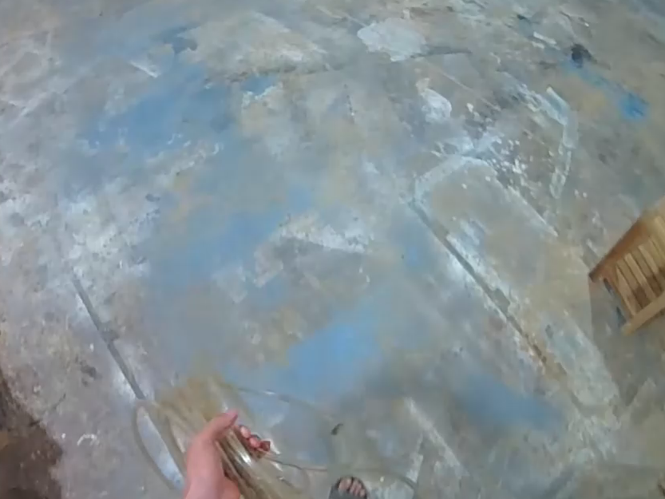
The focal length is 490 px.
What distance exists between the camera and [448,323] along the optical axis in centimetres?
166.5

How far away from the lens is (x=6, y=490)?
3.836 ft

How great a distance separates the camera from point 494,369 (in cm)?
156.4

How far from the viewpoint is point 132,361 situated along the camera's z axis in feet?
4.854

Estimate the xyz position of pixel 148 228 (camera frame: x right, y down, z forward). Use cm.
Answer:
(-69.2, -7.6, 176.5)

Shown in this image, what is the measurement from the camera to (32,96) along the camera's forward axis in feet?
6.617

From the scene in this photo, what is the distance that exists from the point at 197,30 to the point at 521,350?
84.79 inches

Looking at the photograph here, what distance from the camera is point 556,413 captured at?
146.0cm

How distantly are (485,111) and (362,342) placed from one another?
124.9 cm

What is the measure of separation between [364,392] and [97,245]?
1.092m

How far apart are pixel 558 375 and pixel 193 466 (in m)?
1.415

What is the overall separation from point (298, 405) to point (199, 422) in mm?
965

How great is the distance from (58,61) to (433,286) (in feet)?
7.091

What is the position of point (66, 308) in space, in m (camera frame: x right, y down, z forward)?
(-0.919, 0.229, 1.542)

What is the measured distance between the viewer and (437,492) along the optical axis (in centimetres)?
133.1

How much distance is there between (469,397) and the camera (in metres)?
1.503

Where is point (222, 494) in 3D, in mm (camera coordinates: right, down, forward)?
(-102, 264, 469)

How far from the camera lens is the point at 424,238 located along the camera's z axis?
1.839 metres
